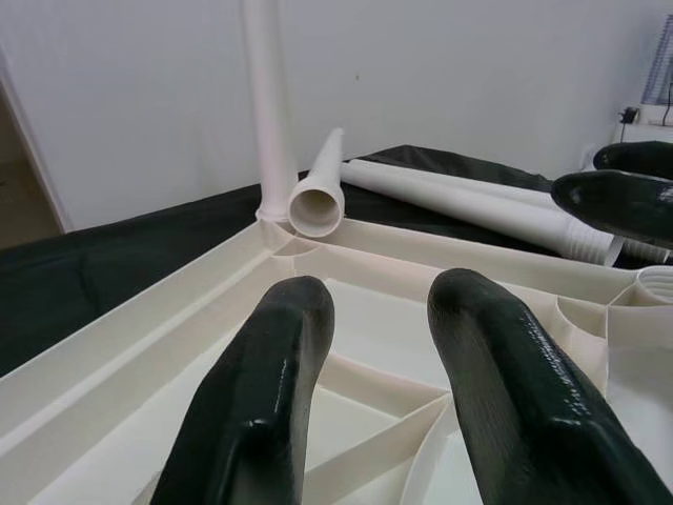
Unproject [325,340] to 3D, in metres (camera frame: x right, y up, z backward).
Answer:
(-0.004, -0.020, -0.095)

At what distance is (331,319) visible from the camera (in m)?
0.100

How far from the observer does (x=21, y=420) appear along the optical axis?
204 millimetres

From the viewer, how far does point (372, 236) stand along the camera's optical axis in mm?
367

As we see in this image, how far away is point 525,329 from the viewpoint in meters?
0.068

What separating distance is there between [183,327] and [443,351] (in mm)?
214

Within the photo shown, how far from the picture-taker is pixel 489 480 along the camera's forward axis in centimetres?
7.0

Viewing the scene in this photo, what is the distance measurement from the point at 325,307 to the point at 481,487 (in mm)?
44

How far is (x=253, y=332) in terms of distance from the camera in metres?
0.070

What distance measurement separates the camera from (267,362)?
64mm

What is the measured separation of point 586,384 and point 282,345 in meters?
0.045

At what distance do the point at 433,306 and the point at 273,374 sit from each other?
49 mm

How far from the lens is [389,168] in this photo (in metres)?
0.549

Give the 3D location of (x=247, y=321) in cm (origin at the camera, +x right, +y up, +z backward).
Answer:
(-1.7, -1.2, -7.5)

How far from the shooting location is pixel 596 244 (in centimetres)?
32.9

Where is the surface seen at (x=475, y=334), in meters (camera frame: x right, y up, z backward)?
(0.023, -0.014, -0.074)
